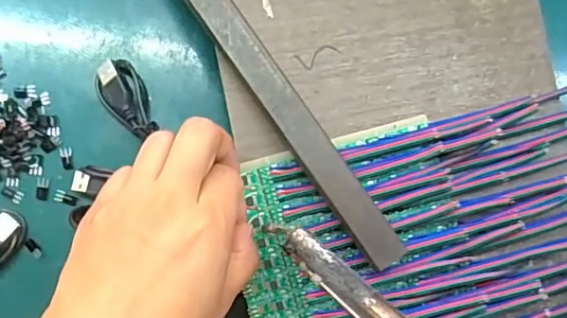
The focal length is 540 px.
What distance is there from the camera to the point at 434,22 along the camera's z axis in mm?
333

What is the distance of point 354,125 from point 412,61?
0.053m

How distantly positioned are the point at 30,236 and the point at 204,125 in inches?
5.48

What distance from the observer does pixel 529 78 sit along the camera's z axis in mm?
334

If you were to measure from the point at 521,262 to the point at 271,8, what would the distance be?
0.673 ft

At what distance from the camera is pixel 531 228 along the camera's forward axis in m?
0.306

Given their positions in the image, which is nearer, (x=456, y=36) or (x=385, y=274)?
(x=385, y=274)

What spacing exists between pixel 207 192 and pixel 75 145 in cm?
11.8

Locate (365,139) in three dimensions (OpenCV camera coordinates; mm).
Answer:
(48, -10, 316)

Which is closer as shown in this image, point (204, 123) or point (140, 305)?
point (140, 305)

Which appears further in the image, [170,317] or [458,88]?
[458,88]

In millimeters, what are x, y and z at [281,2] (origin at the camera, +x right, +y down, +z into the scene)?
(-1, -89, 323)

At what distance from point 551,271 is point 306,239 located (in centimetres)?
15.2

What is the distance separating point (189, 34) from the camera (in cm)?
34.4

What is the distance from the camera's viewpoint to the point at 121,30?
341mm

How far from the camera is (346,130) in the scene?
31.6 cm

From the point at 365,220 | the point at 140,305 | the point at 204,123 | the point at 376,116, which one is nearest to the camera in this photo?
the point at 140,305

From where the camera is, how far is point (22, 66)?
0.332m

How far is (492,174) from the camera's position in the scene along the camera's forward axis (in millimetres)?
315

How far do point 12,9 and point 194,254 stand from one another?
207mm

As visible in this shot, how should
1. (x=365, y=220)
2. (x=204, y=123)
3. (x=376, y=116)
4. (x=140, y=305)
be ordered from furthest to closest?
(x=376, y=116)
(x=365, y=220)
(x=204, y=123)
(x=140, y=305)

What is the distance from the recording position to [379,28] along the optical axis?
32.7cm

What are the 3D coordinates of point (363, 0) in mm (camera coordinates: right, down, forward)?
(47, -92, 329)
